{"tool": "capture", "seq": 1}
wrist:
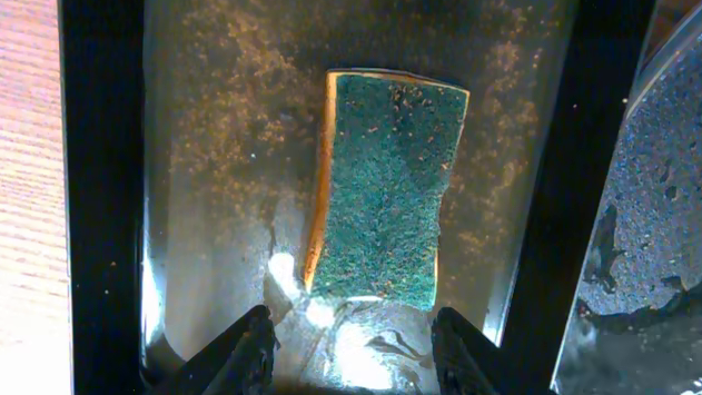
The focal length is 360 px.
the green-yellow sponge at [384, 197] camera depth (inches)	5
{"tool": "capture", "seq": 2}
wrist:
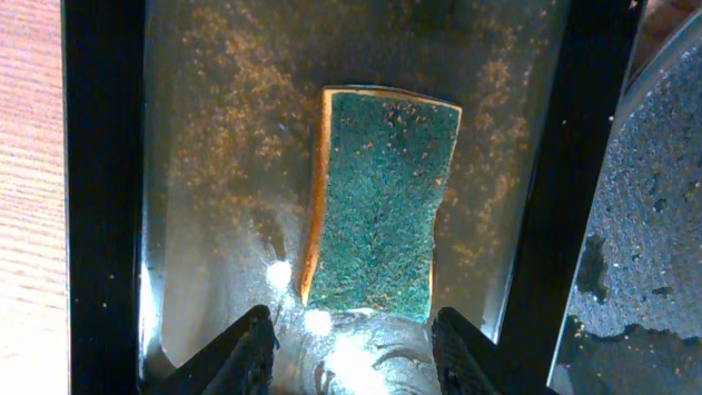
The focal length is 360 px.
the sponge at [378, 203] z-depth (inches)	5
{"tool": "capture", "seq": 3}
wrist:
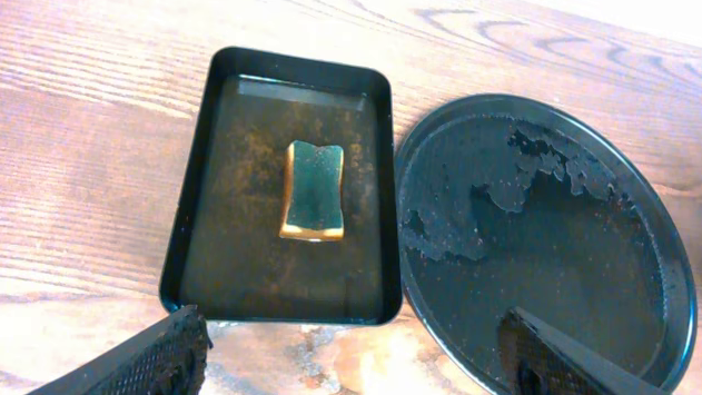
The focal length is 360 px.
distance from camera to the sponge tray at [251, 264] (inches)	13
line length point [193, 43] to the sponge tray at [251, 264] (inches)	11
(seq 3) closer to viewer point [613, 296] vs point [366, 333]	point [366, 333]
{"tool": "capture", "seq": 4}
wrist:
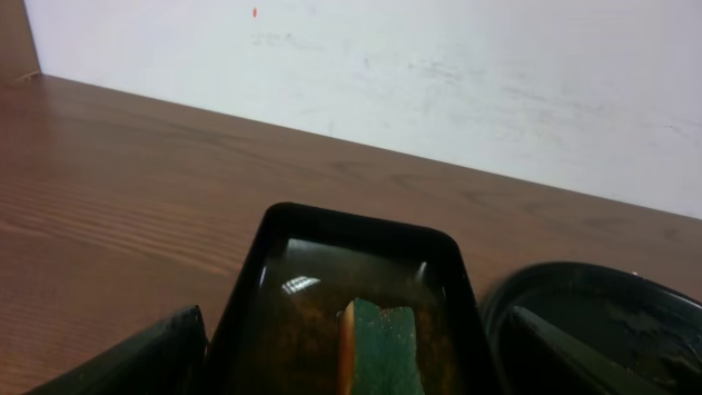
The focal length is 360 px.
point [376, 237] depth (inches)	14
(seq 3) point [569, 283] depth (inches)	15
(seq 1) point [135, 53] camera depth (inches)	6
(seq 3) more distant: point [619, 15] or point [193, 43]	point [619, 15]
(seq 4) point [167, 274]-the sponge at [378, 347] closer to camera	sponge at [378, 347]
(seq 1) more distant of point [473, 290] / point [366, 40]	point [473, 290]
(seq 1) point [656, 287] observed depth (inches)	7
